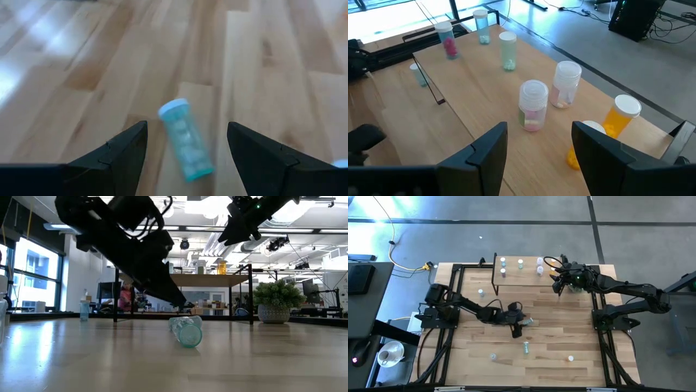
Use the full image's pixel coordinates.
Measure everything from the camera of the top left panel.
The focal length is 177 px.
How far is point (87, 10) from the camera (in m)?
0.266
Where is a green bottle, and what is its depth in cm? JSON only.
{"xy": [185, 140], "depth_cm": 14.5}
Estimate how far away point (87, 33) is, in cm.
23.7
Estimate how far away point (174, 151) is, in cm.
15.1
